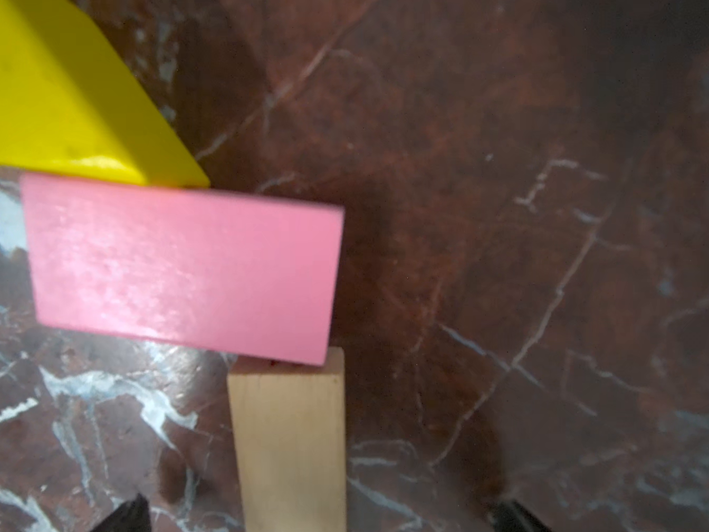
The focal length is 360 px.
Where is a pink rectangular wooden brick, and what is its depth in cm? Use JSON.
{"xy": [197, 268], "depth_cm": 6.9}
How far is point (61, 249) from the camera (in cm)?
6.9
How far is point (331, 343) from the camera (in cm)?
8.7
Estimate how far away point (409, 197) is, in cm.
7.7
